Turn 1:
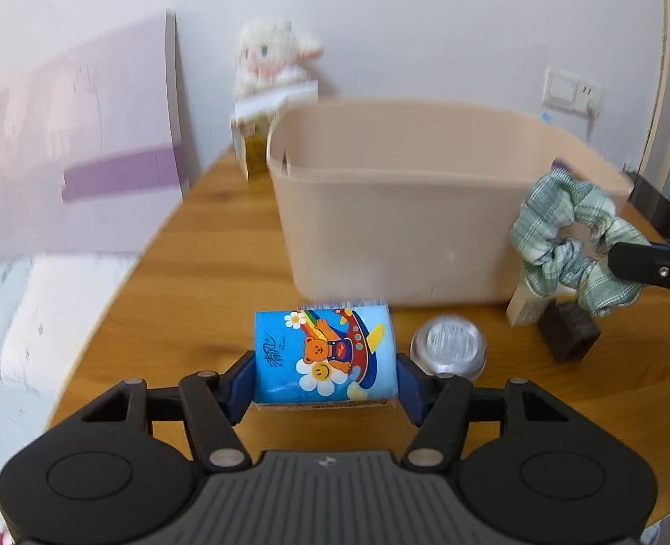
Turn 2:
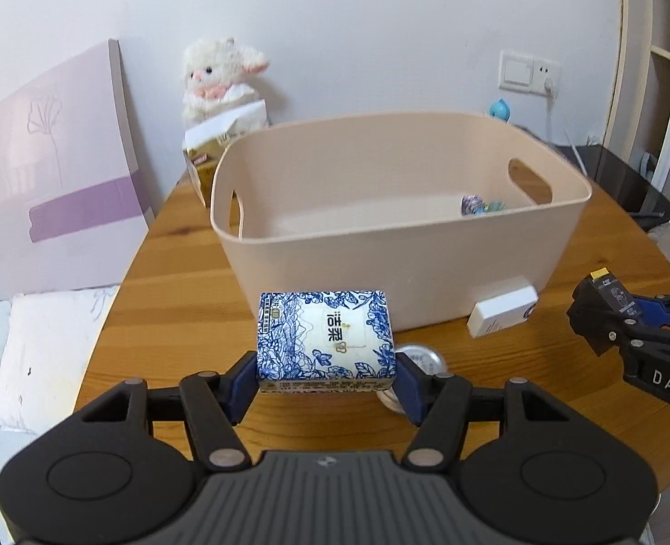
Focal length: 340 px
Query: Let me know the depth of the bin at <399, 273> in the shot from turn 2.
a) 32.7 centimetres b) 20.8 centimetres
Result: b)
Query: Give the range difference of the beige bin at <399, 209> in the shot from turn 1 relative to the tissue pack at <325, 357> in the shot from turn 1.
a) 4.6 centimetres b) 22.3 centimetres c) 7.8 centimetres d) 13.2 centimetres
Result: a)
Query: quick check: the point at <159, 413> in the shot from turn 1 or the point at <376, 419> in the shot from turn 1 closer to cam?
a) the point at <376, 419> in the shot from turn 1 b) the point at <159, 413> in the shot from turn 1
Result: b)
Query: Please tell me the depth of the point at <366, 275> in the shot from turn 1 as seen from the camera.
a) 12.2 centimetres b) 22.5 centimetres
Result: b)
